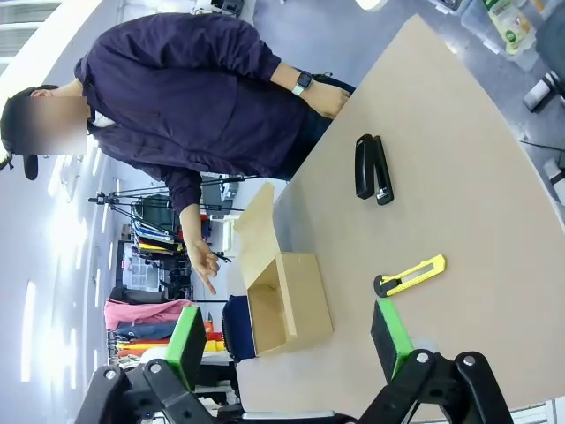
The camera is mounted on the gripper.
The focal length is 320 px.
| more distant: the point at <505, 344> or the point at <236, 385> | The point at <236, 385> |
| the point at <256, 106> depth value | 74.3 centimetres |
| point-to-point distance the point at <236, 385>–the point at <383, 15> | 273.5 centimetres |
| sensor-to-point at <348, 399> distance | 54.5 centimetres |
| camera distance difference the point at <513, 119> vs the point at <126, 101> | 39.9 centimetres |
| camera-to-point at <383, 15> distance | 173.8 centimetres |
